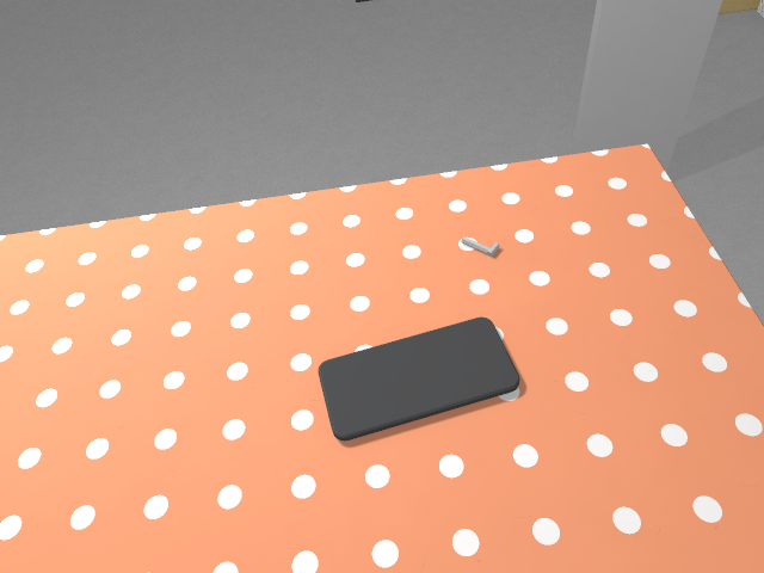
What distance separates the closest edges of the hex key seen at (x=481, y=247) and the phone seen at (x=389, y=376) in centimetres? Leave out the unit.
7.5
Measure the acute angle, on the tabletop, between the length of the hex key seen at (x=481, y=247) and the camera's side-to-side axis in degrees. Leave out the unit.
37
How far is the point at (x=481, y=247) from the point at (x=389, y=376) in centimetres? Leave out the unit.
16.1
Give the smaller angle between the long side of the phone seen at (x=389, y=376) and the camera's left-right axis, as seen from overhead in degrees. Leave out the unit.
15
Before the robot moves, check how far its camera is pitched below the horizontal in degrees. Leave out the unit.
49
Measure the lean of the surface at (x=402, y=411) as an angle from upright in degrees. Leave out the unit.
88
